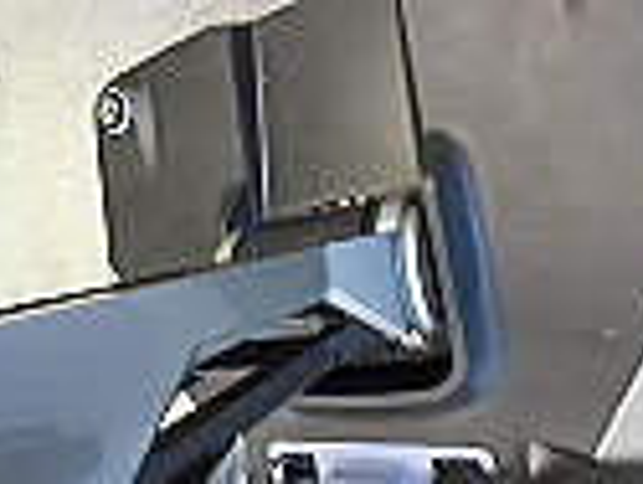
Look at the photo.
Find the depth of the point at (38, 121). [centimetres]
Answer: 102.8 centimetres
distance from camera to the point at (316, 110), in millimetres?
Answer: 498 millimetres
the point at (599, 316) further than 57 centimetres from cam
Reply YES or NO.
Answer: NO
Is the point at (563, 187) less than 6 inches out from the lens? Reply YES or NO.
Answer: NO
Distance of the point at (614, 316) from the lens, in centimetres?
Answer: 33.7 centimetres
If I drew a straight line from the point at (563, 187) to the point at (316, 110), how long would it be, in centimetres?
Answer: 25.8 centimetres
